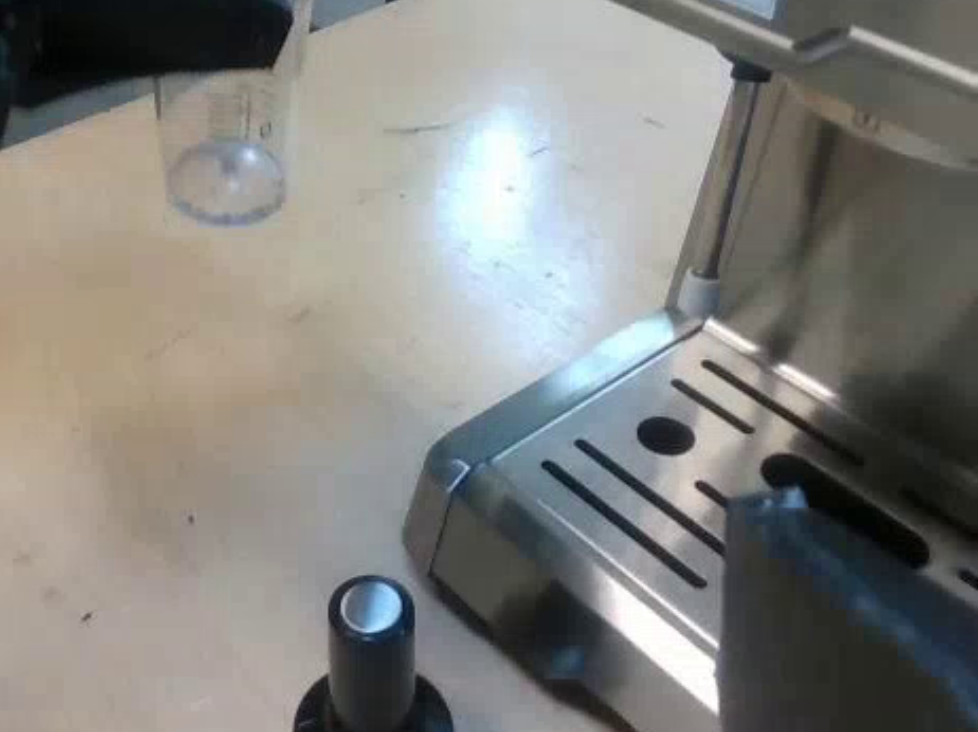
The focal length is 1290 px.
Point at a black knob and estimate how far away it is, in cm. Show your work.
Location: (369, 699)
Endpoints: (310, 692), (437, 692)
Size in the image = 437 - 310 = 127 px
Real size ≈ 4.0 cm
Depth = focal length · real size / size in the image = 1290 · 4.0 / 127 = 40.6 cm
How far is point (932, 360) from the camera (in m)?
0.41
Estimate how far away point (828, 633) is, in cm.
9.1
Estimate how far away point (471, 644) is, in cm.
43.7
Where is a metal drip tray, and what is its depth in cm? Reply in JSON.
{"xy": [619, 485], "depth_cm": 41.5}
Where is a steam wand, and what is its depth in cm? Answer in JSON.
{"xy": [720, 199], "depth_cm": 41.9}
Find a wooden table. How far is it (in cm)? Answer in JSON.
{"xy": [47, 390], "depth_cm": 54.4}
